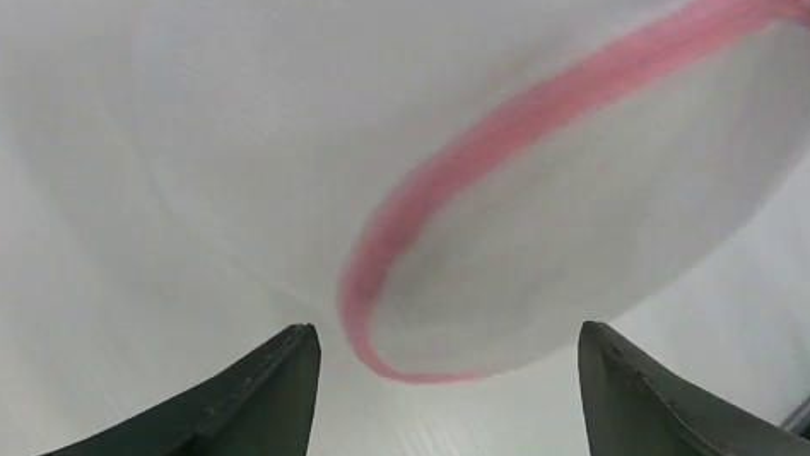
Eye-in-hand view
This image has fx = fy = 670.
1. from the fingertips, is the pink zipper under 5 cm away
nope
